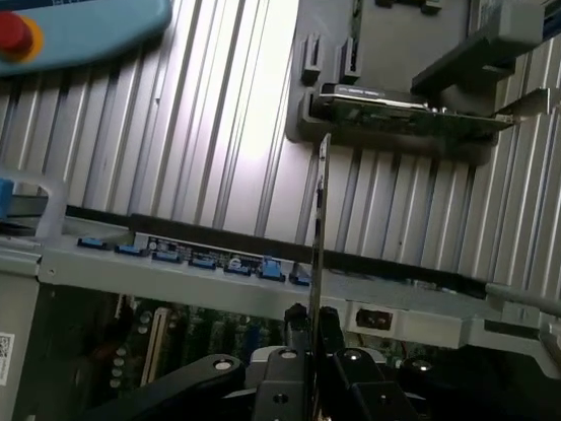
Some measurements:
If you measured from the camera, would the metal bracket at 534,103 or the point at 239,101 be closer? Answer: The metal bracket at 534,103.
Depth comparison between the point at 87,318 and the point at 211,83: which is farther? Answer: The point at 211,83.
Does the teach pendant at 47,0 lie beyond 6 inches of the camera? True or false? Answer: True.
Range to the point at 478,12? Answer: 14.5 inches.
